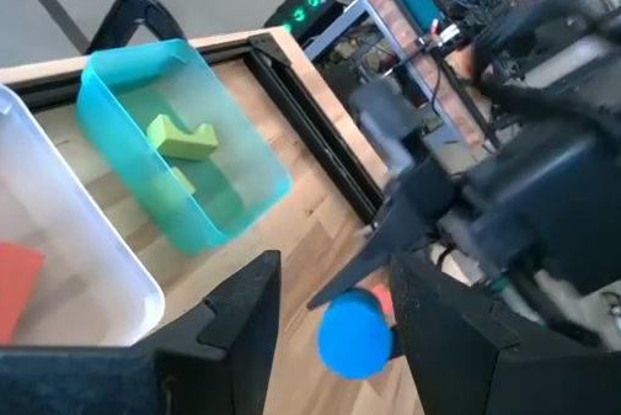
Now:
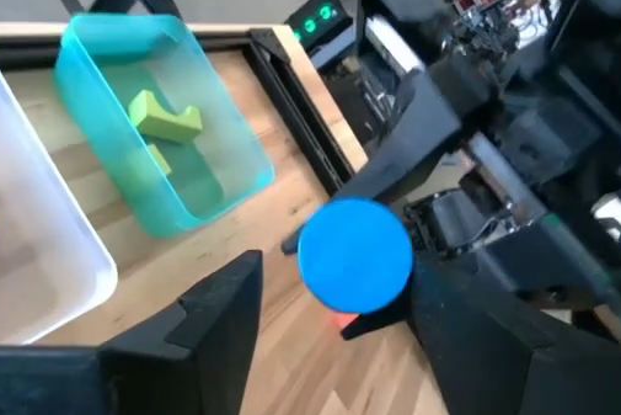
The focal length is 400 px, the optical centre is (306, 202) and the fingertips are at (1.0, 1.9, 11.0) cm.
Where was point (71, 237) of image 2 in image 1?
[115, 264]
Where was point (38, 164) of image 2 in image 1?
[77, 198]
